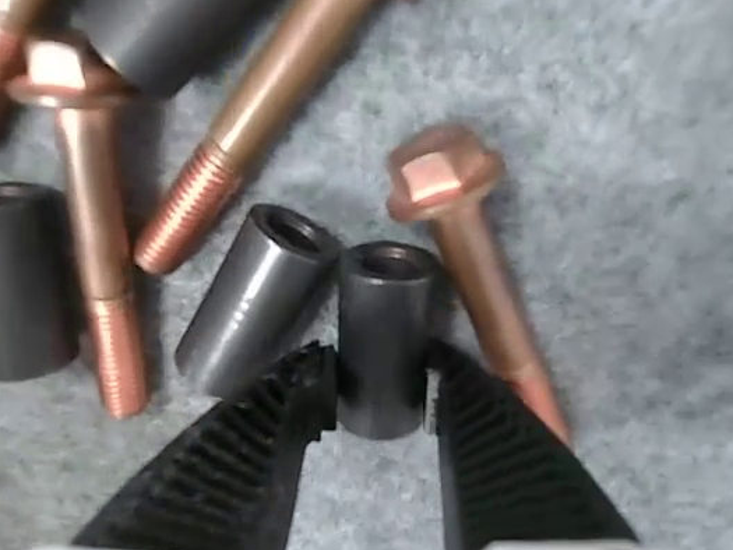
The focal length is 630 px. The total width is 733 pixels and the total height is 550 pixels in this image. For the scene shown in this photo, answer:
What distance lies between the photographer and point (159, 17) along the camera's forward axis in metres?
0.098

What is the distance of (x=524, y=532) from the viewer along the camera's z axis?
8.5cm

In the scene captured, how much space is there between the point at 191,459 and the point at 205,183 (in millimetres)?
45

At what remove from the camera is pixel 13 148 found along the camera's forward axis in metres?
0.119

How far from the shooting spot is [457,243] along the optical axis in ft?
0.358

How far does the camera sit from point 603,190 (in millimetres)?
109

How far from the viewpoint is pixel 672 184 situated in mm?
107

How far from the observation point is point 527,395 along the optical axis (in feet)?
0.405

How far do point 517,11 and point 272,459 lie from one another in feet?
0.262

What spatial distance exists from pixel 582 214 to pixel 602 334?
0.025 m

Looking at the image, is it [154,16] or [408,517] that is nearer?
[154,16]

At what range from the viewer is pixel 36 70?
0.100m

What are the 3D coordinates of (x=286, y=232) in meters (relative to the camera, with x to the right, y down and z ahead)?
(-0.015, -0.008, 0.118)

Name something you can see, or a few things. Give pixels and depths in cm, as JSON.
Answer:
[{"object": "sleeve", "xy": [386, 317], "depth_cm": 11.1}, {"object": "hex-flange bolt", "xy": [462, 253], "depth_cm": 11.0}]

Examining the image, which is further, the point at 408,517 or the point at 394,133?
the point at 408,517

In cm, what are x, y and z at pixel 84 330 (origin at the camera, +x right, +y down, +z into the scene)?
(-5.8, 1.1, 13.3)

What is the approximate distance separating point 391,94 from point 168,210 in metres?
0.044
